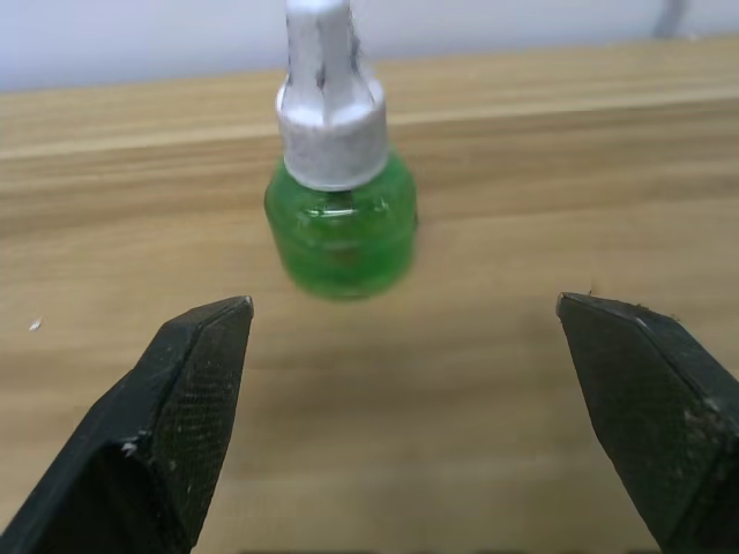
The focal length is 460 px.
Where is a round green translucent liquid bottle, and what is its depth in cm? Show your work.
Position in the image: (344, 242)
Edges: (274, 234), (416, 221)
Apparent size = √((416 - 274)² + (234 - 221)²) = 143 px
True size ≈ 4.0 cm
Depth = focal length × true size / apparent size = 460 × 4.0 / 143 = 12.9 cm
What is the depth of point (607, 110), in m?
0.192
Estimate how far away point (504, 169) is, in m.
0.170
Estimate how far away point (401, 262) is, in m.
0.133
